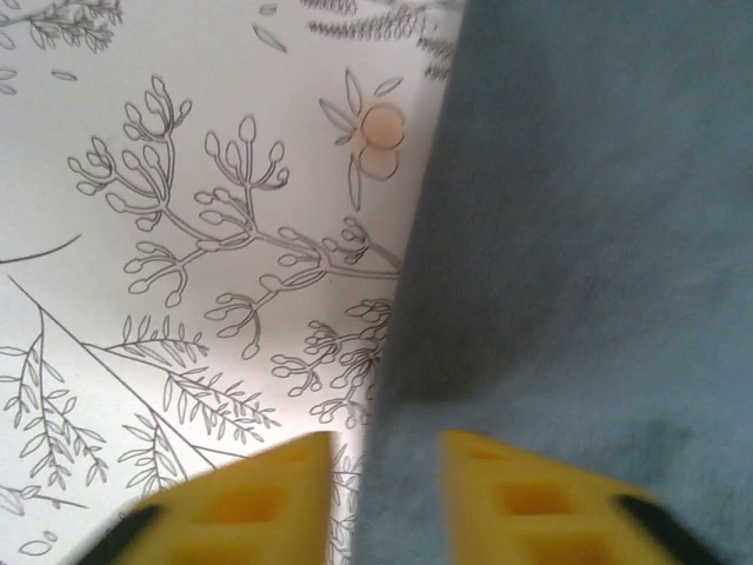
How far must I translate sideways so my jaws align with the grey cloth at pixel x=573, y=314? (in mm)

46 to the right

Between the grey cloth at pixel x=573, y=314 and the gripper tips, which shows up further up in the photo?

the grey cloth at pixel x=573, y=314

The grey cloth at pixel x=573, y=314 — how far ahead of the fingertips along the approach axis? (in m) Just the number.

0.030

